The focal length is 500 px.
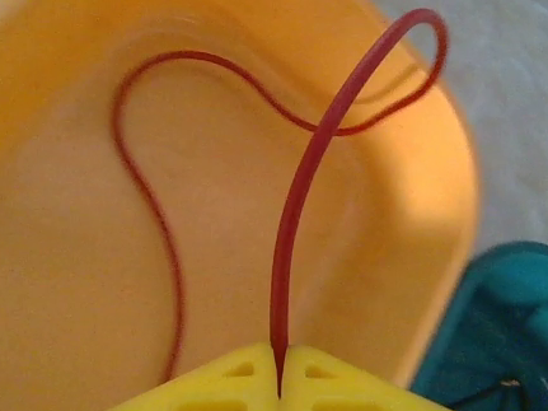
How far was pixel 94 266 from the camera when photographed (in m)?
0.186

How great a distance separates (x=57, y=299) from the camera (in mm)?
179

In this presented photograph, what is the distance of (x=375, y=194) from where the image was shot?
0.230 m

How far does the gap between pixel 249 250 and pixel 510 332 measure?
0.496 feet

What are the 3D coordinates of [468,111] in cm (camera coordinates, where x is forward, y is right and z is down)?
(28.2, 11.1, -5.4)

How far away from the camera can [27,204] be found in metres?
0.178

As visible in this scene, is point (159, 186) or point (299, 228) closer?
point (159, 186)

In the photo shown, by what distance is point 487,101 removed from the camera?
0.290 m

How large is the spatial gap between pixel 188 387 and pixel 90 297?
12.2cm

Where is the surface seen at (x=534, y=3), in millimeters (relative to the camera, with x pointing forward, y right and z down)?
(319, 170, -132)

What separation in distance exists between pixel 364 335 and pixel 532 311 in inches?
4.27

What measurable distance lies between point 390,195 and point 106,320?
0.129 meters

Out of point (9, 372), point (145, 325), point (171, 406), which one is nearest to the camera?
point (171, 406)

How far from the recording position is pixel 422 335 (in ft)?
0.552

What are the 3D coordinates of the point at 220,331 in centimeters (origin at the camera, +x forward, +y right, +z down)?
(20.3, -2.2, 5.1)

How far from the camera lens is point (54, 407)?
175mm

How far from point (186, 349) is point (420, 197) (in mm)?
113

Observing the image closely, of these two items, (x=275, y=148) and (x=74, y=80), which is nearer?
(x=74, y=80)

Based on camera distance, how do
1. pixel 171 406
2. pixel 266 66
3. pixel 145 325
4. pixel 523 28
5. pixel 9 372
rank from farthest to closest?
1. pixel 523 28
2. pixel 266 66
3. pixel 145 325
4. pixel 9 372
5. pixel 171 406

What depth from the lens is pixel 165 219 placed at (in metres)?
0.199

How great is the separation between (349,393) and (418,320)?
107 millimetres

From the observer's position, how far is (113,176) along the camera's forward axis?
0.192m
